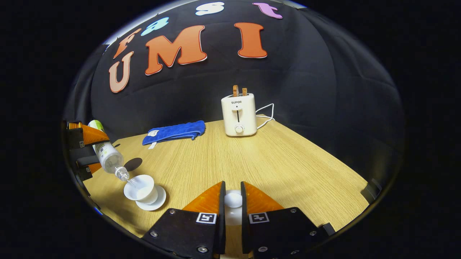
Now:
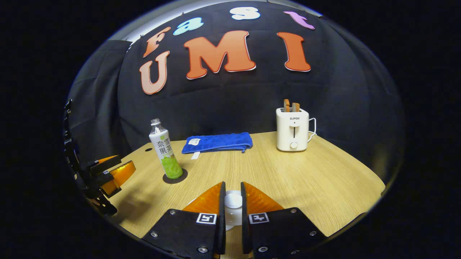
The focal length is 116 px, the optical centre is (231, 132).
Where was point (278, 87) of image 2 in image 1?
[231, 75]
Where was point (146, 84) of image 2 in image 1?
[113, 83]
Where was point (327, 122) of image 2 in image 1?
[287, 107]
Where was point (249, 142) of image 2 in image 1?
[200, 129]
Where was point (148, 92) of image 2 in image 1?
[114, 91]
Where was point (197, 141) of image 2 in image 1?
[156, 132]
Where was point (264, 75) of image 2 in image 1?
[216, 64]
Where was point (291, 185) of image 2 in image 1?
[227, 170]
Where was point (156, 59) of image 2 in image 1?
[122, 59]
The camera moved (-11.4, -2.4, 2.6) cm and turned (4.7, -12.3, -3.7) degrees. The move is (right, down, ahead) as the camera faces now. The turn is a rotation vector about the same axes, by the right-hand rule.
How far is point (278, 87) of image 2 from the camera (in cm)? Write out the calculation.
Same point in image 1: (231, 75)
Lens distortion: too large to triangulate
Depth by eye: about 54.2 cm
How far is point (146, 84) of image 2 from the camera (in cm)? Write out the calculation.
Same point in image 1: (113, 83)
Lens distortion: too large to triangulate
Depth by eye: about 55.5 cm
